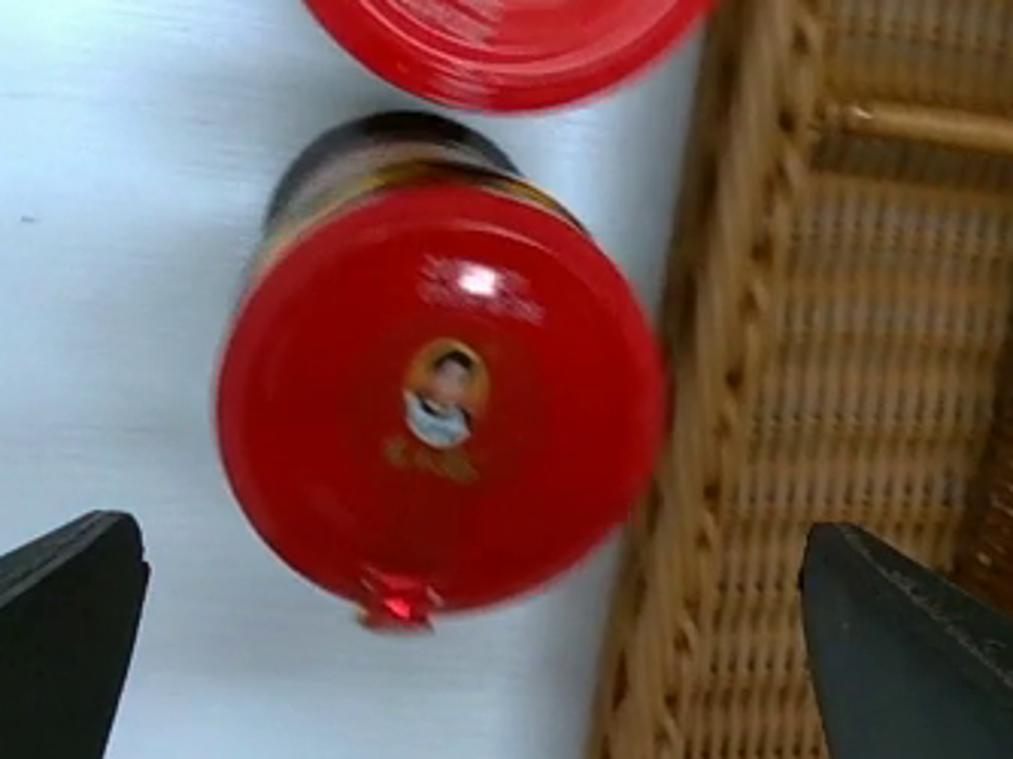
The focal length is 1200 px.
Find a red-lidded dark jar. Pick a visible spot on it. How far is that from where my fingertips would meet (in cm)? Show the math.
Where the fingertips would meet: at (464, 546), depth ≈ 14.9 cm
Red-lidded dark jar: at (441, 393), depth ≈ 17.0 cm
Ahead = object depth − fingertip depth = 17.0 − 14.9 = 2.1 cm
Right of the fingertips ≈ -0.4 cm
Down from the fingertips ≈ -1.9 cm
Total distance = √(ahead² + right² + down²) = √(2.1² + (-0.4)² + (-1.9)²) = 2.9 cm
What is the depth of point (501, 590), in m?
0.183
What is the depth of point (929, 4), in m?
0.289
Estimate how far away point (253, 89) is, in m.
0.279
